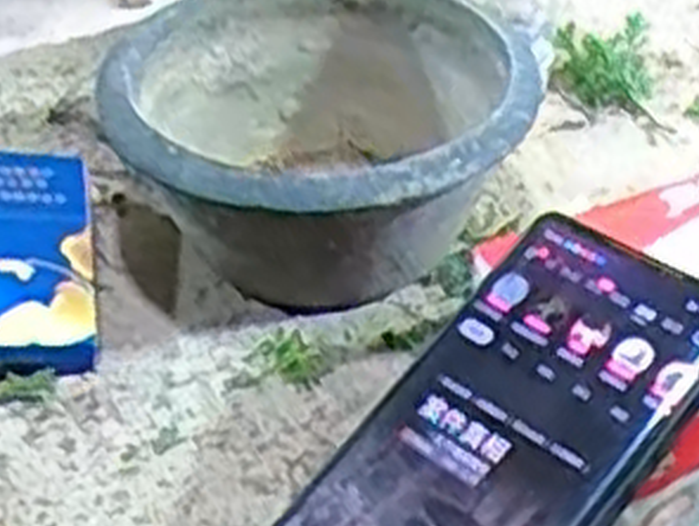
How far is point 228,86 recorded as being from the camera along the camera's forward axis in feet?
1.722

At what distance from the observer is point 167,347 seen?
0.473 m

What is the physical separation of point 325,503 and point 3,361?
0.142 meters

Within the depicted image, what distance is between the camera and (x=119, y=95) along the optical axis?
1.497ft

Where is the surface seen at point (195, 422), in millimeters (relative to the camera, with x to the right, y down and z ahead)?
(-51, 53, 447)

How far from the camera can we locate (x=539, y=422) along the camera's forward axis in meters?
0.361

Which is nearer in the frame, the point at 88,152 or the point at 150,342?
the point at 150,342

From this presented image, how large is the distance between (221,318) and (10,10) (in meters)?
1.319

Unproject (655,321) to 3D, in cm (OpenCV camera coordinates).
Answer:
(8.4, 1.6, 36.3)

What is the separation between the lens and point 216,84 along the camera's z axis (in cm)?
52.2

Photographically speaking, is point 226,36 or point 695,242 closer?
point 695,242

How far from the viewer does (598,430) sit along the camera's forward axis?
354 millimetres

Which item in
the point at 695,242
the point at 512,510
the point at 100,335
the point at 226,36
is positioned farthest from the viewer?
the point at 226,36

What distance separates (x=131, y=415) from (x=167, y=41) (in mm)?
142

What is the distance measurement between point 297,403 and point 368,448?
0.257ft

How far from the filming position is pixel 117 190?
0.535 m

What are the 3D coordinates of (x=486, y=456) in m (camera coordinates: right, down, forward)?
(0.037, 0.053, 0.361)

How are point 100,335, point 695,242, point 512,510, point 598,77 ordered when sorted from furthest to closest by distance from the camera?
point 598,77, point 100,335, point 695,242, point 512,510

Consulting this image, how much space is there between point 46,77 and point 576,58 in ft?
0.768

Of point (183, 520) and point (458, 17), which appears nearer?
point (183, 520)

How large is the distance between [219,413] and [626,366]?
5.97 inches

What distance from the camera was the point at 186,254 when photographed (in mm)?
496

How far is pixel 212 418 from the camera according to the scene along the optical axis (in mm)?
449
